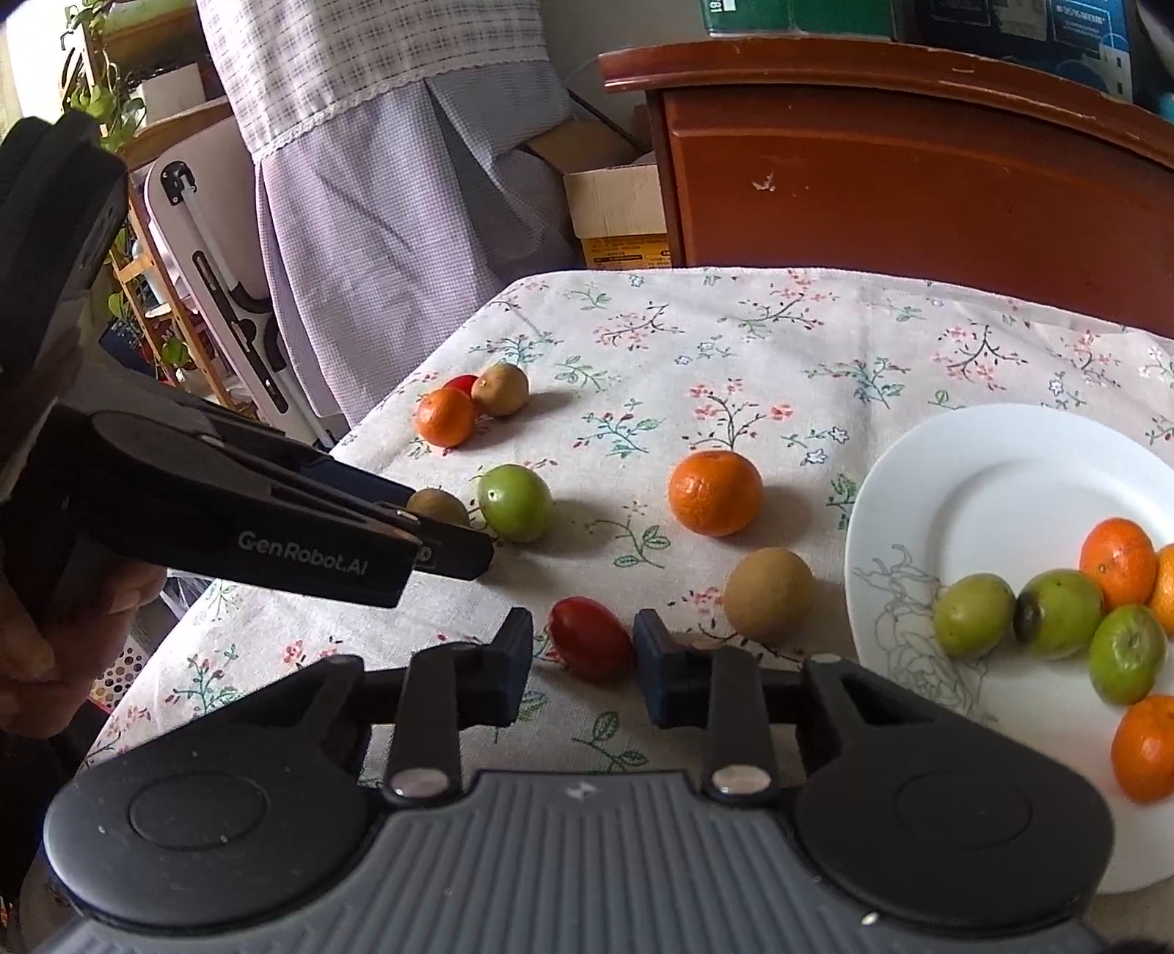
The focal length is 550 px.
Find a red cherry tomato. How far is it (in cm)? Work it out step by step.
Position in the image: (591, 637)
Opposite edges: (571, 596), (611, 684)
Apparent span = √((611 − 571)² + (684 − 596)²) = 97 px
True span ≈ 3.0 cm
Distance = focal length × true span ÷ apparent span = 550 × 3.0 ÷ 97 = 17.0 cm
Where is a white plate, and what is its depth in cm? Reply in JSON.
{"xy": [984, 485], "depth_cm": 17.2}
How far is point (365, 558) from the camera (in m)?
0.117
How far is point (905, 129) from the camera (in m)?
0.220
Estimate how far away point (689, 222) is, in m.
0.337
